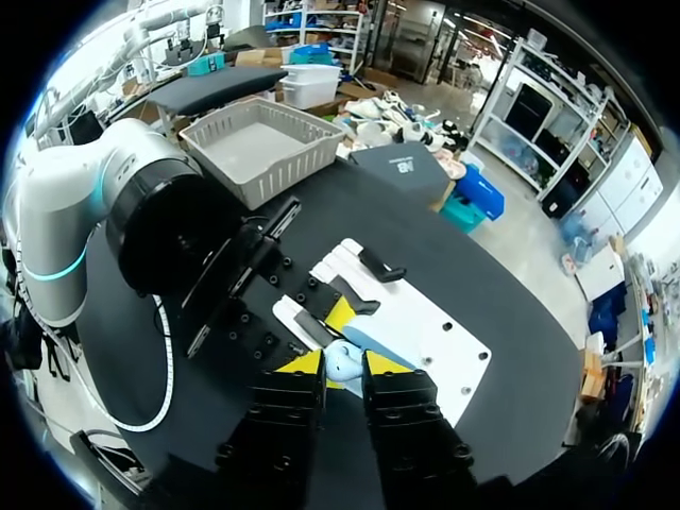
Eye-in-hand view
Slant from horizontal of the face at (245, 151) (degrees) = 1
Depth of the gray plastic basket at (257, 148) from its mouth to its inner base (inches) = 3
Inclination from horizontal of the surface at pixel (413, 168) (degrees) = 12
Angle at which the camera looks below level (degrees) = 58
